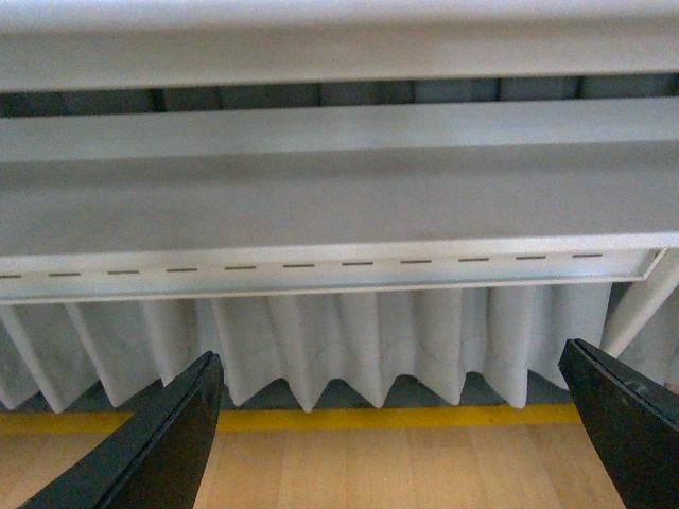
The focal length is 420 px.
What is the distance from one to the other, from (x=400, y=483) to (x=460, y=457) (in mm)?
117

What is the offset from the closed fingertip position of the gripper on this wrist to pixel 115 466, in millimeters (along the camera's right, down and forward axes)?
(-43, 10, -35)

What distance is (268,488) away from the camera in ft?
2.271

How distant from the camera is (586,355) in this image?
0.090 meters

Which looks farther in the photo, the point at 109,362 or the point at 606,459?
the point at 109,362

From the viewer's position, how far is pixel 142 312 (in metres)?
0.705

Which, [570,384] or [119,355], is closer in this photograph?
[570,384]

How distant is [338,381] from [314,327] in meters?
0.151

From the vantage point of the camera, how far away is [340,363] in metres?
0.822

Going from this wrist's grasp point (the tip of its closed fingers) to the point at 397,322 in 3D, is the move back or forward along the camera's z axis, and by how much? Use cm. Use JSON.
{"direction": "forward", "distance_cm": 67.7}

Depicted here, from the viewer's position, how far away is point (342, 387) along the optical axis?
0.837 m

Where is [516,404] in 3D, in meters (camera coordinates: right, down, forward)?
(0.325, 0.267, 0.774)

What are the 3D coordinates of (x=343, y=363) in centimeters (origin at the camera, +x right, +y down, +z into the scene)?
(0.6, 20.2, 82.3)

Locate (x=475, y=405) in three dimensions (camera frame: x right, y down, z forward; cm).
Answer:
(26.3, 28.2, 81.3)

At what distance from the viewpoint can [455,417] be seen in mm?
794

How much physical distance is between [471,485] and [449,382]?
17.3 cm

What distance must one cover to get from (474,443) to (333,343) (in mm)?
307

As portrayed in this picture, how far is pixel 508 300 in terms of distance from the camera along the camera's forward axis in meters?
0.713

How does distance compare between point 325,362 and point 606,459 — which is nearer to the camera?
point 606,459

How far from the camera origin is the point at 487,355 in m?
0.798

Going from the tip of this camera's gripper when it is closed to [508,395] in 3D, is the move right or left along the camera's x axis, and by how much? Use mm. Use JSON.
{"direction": "right", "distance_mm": 300}

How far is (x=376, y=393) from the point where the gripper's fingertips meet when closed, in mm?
726

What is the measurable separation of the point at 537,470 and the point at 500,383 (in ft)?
0.498

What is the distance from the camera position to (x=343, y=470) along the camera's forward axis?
713mm

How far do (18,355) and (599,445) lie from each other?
999mm
